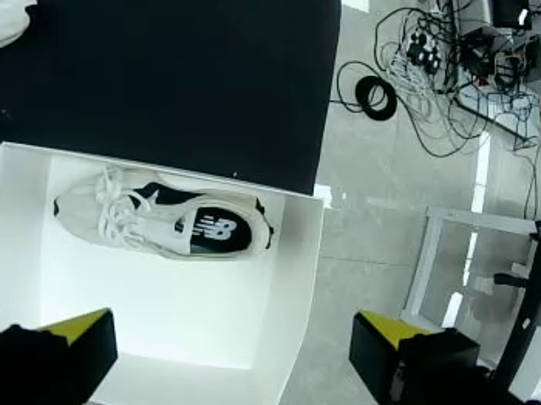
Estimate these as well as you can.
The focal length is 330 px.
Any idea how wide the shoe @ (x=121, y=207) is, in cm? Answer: 8.4
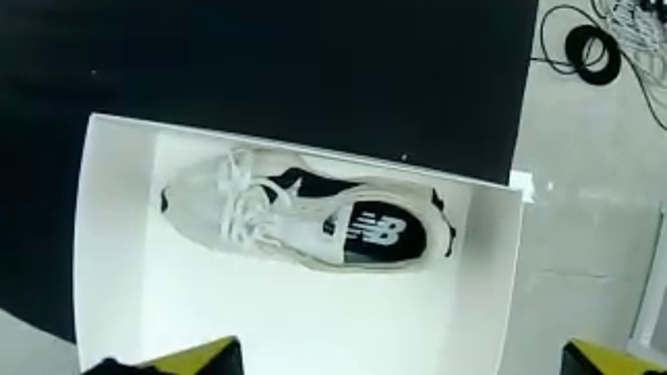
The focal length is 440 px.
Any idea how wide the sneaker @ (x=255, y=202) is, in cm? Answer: 8.4
